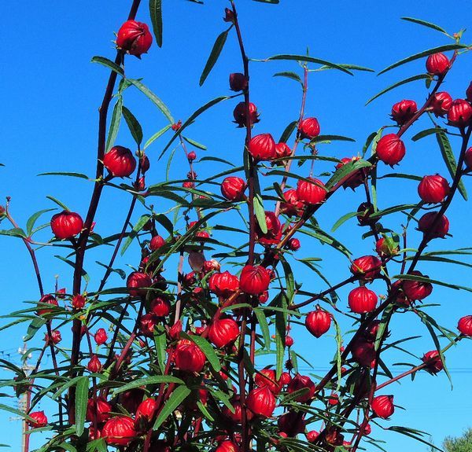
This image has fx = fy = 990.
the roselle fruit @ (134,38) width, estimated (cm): 3.0
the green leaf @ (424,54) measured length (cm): 8.6
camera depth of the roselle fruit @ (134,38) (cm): 87.2
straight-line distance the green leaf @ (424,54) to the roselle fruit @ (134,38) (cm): 27.4
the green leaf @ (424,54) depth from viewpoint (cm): 93.2
